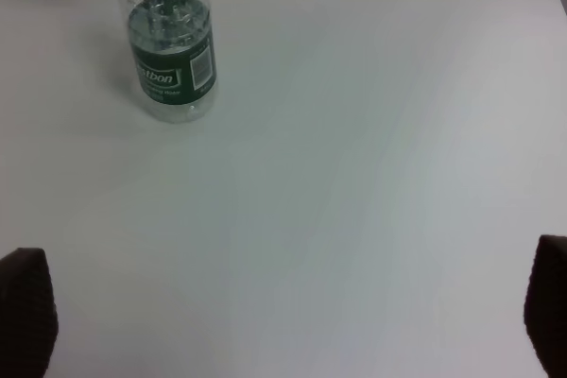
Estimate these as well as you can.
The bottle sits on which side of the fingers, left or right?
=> left
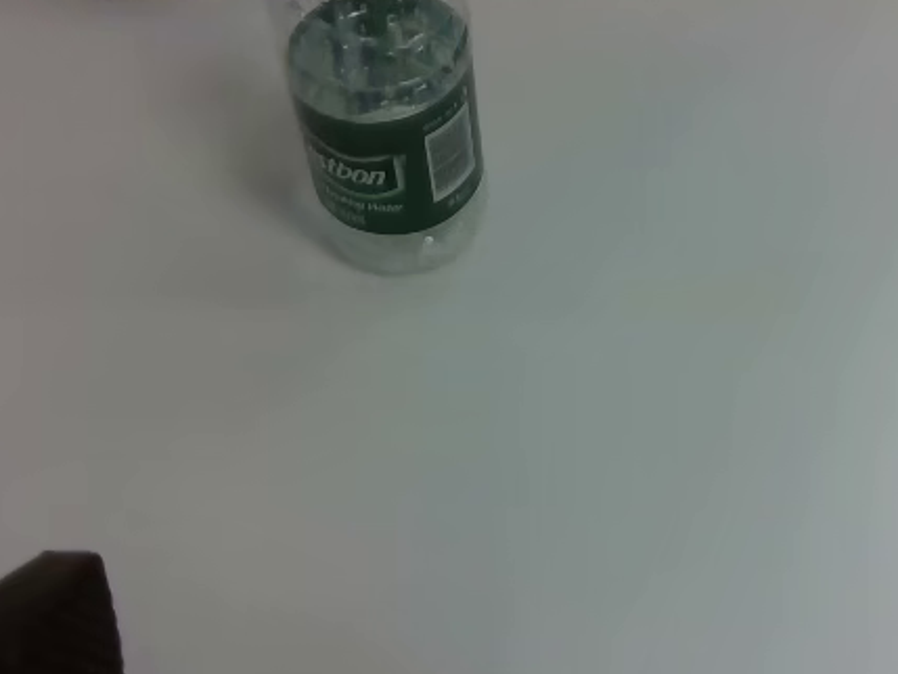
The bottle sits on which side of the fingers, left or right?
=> left
